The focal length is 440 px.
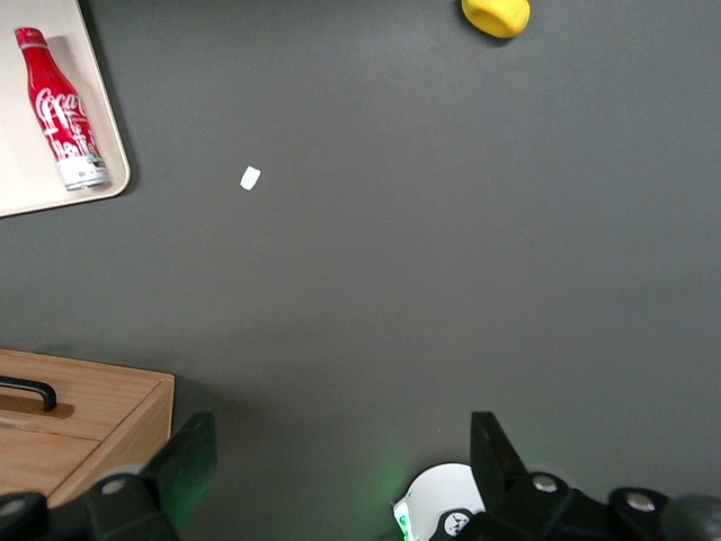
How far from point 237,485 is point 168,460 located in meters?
0.667

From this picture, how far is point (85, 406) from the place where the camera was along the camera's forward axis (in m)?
0.536

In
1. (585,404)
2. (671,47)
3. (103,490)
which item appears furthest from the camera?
(585,404)

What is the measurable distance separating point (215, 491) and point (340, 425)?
23.3 cm

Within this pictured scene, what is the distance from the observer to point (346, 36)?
1.783 ft

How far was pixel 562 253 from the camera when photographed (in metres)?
0.615

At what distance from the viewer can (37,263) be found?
23.60 inches

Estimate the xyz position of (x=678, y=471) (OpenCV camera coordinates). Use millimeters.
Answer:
(513, 329, 704)

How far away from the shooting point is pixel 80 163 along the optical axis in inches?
21.12

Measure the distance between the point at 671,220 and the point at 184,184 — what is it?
2.222ft

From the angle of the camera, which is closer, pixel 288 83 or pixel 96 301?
pixel 288 83

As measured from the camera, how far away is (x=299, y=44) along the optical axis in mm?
544

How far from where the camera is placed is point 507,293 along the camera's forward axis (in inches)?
24.70

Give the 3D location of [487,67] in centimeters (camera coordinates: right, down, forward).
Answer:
(15.6, -26.3, 55.5)

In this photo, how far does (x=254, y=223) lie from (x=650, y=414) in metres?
0.674

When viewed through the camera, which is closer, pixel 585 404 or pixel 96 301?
pixel 96 301

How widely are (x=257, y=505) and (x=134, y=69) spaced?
0.665 m

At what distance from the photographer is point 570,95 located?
1.855 feet

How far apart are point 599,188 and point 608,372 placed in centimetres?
28.2

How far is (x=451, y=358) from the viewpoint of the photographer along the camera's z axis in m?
0.648

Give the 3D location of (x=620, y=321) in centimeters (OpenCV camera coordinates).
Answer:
(37.9, 7.5, 64.1)

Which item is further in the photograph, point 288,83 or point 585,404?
point 585,404

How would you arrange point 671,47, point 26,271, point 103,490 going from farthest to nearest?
1. point 26,271
2. point 671,47
3. point 103,490
